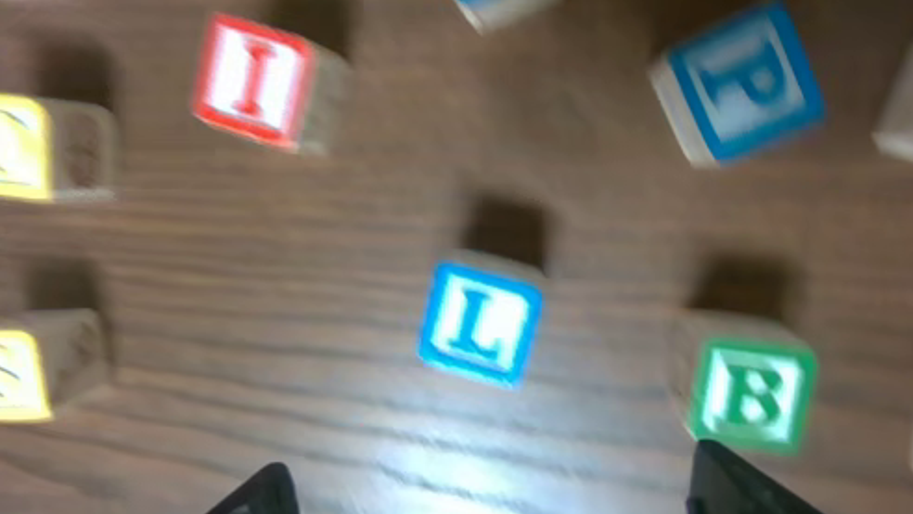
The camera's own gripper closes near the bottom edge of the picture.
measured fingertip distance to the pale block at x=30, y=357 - 17.1 centimeters
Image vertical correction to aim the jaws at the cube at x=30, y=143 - Up
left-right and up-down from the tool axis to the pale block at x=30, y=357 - 14.3 centimeters left and 2.9 centimeters down
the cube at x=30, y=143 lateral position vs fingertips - 13.3 centimeters left
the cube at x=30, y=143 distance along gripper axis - 10.5 centimeters
